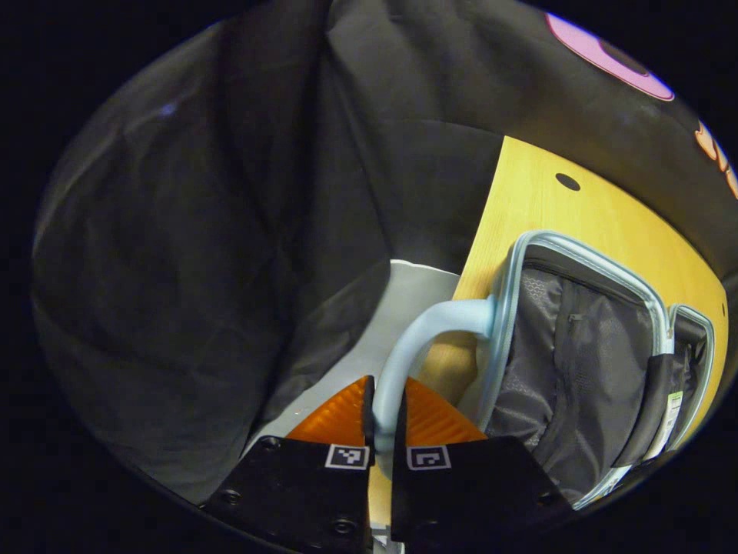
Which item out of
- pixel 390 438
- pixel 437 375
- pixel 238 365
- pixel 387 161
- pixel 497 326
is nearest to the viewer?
pixel 390 438

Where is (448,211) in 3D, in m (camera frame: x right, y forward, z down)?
(0.224, 0.651, -0.211)

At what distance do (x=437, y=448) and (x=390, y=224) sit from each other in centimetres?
77.2

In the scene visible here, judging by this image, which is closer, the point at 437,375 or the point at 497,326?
the point at 497,326

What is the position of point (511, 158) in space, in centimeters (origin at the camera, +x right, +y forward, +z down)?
(25.0, 33.9, -24.6)

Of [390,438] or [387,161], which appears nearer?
[390,438]

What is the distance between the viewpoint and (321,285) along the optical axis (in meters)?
0.590

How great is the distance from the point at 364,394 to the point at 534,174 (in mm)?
436

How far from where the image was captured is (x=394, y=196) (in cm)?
68.0

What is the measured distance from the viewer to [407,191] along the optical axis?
64.8cm

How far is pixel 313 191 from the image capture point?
0.473m

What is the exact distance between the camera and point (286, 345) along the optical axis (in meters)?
0.549

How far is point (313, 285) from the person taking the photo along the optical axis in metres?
0.568

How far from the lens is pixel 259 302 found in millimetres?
430

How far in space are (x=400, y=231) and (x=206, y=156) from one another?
2.126ft

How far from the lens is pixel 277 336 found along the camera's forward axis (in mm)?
506

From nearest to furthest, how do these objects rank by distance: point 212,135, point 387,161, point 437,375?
1. point 437,375
2. point 212,135
3. point 387,161

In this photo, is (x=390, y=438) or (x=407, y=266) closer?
(x=390, y=438)

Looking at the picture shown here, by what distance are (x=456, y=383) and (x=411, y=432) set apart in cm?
11.1

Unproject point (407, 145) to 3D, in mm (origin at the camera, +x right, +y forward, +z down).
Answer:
(87, 521, -366)

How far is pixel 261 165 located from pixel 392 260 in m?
0.637

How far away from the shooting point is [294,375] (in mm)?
602

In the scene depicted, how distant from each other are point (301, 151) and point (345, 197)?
17.5cm
